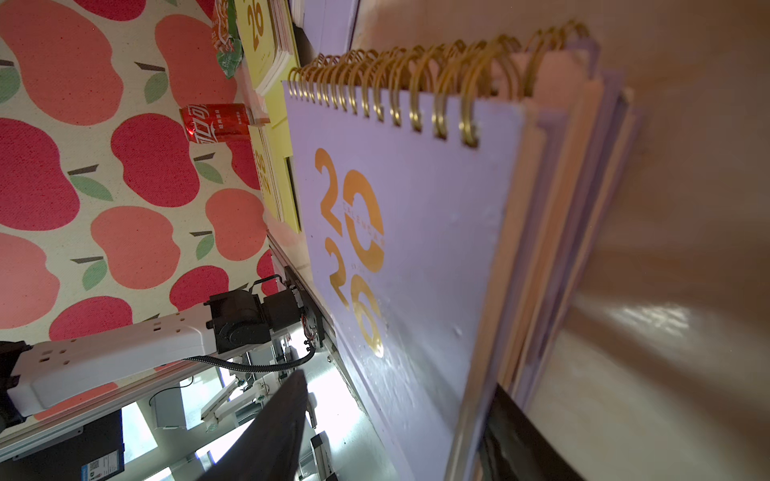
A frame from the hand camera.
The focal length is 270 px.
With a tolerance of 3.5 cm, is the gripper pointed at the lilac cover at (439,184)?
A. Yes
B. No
B
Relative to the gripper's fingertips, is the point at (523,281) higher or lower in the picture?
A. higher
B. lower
A
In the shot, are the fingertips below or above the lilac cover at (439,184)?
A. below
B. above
A
